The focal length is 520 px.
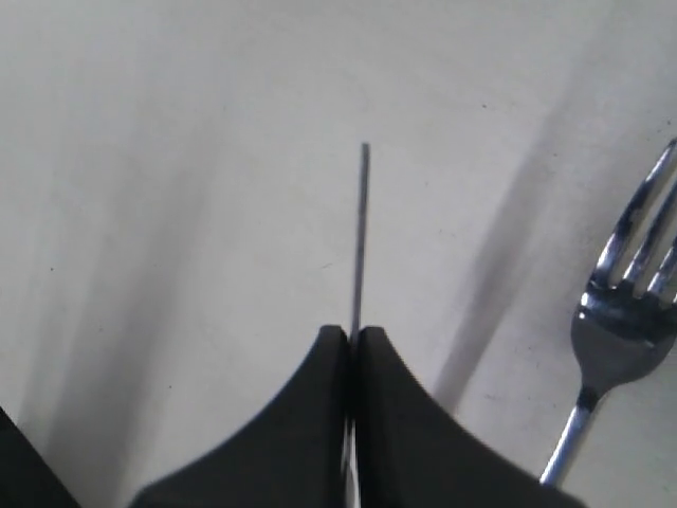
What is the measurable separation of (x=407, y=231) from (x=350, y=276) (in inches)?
1.16

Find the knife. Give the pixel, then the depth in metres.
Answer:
(363,212), 0.189 metres

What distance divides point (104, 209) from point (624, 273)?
236 mm

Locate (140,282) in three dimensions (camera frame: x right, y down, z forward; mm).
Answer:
(-98, 24, 260)

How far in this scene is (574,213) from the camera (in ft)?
0.50

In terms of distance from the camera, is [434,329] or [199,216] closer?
[434,329]

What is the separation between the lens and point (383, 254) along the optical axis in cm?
18.7

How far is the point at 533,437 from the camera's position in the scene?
0.17 meters

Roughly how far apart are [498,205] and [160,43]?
0.558 ft

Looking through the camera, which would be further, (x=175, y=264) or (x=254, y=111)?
(x=175, y=264)

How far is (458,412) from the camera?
0.582 ft

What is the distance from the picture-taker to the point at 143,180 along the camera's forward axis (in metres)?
0.25

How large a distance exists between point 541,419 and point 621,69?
0.10 metres

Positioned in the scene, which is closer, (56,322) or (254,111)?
(254,111)

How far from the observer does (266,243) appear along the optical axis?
21.6cm

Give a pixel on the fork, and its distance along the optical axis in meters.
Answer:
[626, 307], 0.147 meters

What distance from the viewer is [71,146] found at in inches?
11.07

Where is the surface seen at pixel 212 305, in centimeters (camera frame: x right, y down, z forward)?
(-5.6, 3.3, 23.5)

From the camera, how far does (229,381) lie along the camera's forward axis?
0.764 ft
